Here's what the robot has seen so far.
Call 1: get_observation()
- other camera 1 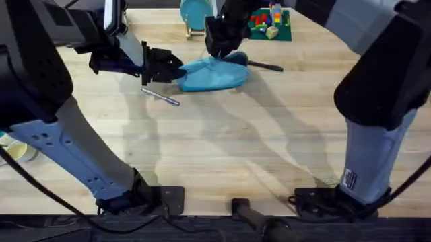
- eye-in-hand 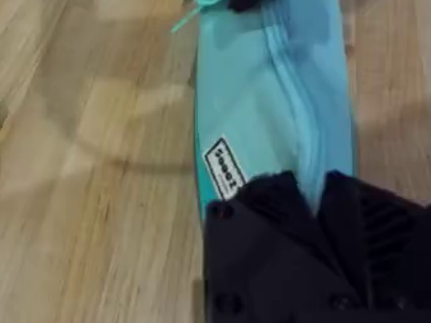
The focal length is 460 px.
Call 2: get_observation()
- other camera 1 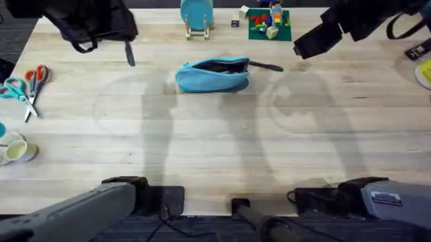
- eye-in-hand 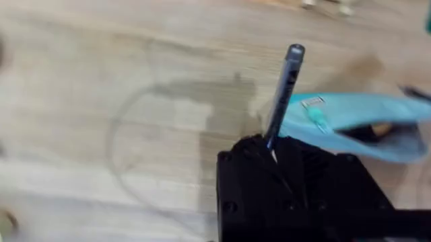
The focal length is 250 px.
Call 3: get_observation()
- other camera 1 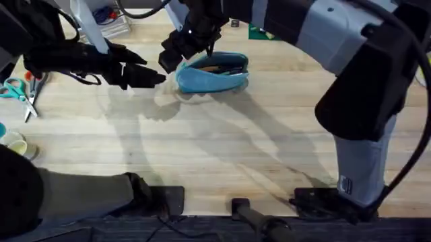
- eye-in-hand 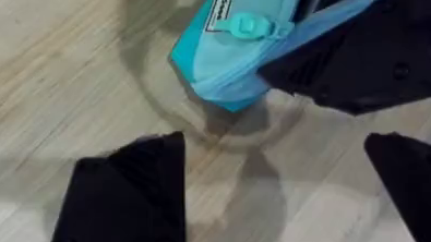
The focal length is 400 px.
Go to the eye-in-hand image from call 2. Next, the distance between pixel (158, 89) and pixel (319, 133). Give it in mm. About 257mm.
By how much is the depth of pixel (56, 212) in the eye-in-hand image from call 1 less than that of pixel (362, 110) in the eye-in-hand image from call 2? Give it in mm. 58mm.
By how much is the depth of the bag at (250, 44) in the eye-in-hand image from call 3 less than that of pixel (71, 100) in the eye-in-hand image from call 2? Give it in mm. 130mm.
